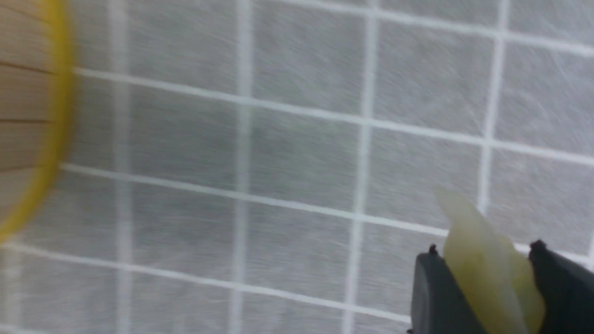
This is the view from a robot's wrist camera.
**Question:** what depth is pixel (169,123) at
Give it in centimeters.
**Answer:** Approximately 19.8 centimeters

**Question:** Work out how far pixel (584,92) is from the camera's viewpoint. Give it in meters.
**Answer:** Approximately 0.186 meters

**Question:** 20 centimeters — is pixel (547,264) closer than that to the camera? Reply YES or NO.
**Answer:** YES

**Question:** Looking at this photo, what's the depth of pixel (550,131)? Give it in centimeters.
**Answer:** Approximately 18.9 centimeters

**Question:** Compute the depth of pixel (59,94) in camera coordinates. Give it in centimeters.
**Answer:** Approximately 18.8 centimeters

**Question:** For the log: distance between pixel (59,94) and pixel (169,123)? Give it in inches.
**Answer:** Approximately 1.7 inches

